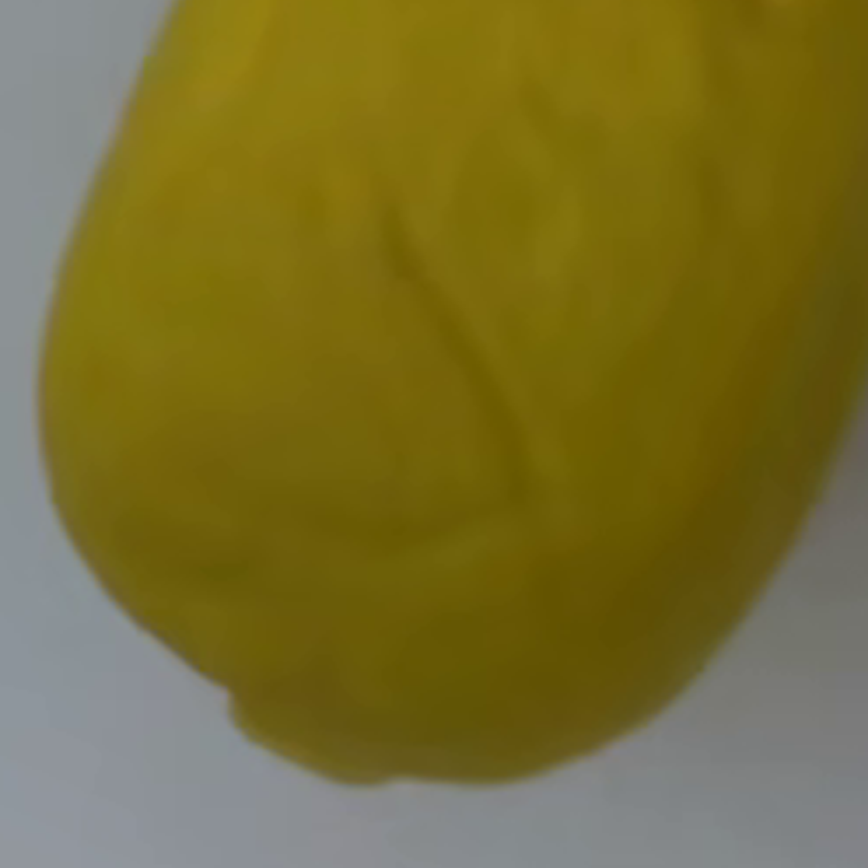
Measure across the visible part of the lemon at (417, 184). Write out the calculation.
True span ≈ 5.9 cm
Edges: (140, 69), (867, 372)
Span in the image = √((867 − 140)² + (372 − 69)²) = 788 px
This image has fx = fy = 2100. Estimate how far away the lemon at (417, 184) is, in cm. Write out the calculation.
Depth = focal length × true span ÷ span in the image = 2100 × 5.9 ÷ 788 = 15.7 cm
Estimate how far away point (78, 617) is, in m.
0.21
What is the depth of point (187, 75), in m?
0.16
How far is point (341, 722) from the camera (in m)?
0.16
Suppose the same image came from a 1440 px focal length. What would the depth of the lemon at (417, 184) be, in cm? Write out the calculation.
Depth = focal length × true span ÷ span in the image = 1440 × 5.9 ÷ 788 = 10.8 cm
